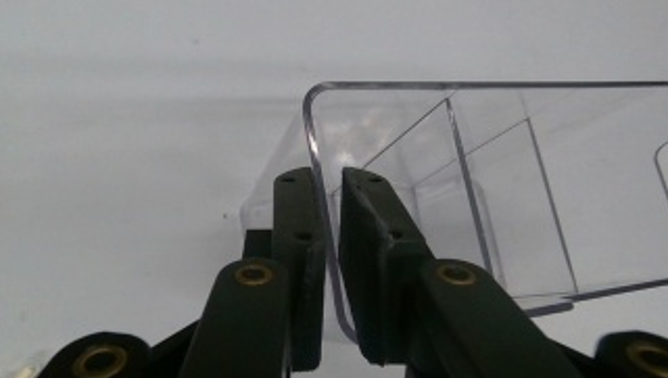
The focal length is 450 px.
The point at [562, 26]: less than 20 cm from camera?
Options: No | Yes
No
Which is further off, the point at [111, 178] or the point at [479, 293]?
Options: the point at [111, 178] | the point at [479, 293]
the point at [111, 178]
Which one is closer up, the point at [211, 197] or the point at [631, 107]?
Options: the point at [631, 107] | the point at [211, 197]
the point at [211, 197]
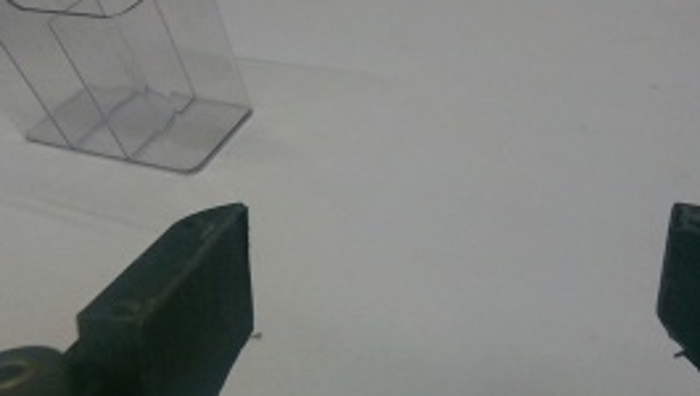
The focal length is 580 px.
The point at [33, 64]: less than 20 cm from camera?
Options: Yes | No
No
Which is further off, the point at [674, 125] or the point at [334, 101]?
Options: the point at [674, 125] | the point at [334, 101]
the point at [334, 101]
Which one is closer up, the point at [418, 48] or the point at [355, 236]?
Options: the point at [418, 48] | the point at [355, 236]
the point at [355, 236]
